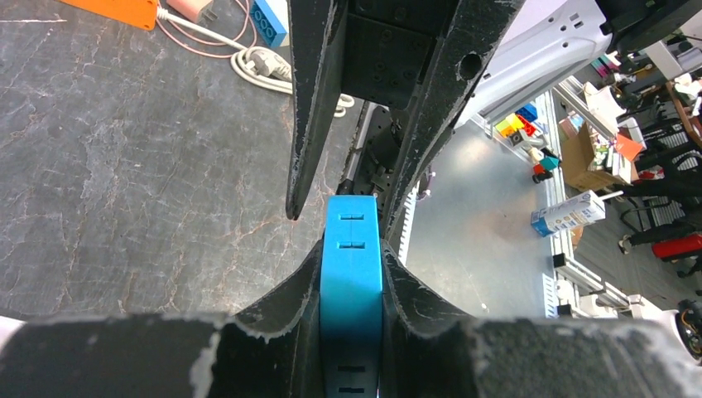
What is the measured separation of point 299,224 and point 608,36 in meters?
0.406

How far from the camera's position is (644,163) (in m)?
3.311

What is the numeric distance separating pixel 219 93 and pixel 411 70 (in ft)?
1.211

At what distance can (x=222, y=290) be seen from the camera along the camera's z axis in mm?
376

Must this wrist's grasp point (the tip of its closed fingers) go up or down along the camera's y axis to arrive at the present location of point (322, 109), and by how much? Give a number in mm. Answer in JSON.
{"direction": "up", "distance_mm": 56}

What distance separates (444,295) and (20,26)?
23.86 inches

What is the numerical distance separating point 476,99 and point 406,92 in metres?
0.297

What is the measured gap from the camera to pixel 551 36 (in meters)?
0.402

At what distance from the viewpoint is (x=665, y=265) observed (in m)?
3.462

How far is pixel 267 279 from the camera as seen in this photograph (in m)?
0.408

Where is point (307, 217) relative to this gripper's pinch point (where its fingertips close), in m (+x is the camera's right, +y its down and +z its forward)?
(-0.062, 0.004, 0.319)

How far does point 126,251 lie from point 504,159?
2.444ft

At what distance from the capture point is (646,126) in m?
3.784

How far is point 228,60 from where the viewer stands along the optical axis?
497mm

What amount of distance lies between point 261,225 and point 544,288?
574mm

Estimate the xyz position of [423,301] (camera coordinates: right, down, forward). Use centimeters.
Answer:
(1.6, 2.4, 8.4)

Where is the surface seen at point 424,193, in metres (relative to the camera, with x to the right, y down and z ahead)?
(0.114, -0.011, 0.606)

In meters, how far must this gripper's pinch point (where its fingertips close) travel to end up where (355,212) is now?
0.035

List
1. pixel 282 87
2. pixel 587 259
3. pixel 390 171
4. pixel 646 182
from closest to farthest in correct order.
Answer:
pixel 282 87 → pixel 390 171 → pixel 587 259 → pixel 646 182

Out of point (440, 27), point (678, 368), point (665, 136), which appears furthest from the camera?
point (665, 136)

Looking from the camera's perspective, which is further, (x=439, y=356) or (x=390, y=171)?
(x=390, y=171)

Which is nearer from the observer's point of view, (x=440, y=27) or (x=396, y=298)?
(x=396, y=298)

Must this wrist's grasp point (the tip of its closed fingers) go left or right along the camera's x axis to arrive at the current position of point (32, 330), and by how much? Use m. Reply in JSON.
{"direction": "left", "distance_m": 0.029}

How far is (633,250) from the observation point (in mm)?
3153

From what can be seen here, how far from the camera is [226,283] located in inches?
15.02

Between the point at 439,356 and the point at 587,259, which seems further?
the point at 587,259

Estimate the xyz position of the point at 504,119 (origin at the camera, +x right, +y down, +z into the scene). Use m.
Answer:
(0.348, -0.189, 0.841)
